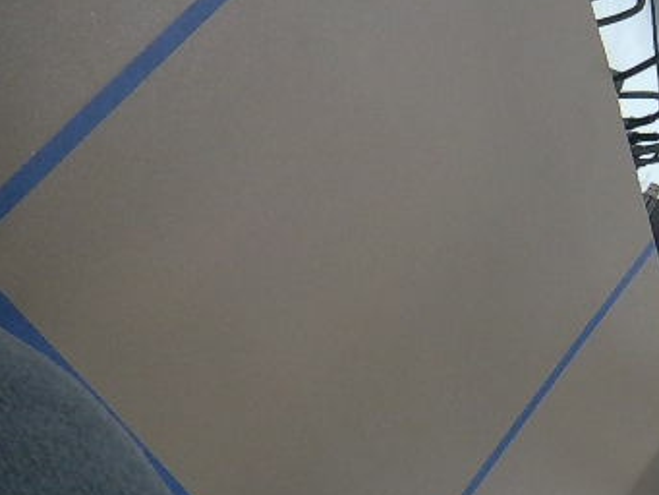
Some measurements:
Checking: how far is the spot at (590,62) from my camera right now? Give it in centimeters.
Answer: 61.1 centimetres
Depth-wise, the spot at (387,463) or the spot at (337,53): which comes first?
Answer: the spot at (337,53)
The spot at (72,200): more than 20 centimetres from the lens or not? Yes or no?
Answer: yes
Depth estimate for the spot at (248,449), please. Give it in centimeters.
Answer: 47.4 centimetres
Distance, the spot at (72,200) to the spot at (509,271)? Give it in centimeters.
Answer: 32.8 centimetres
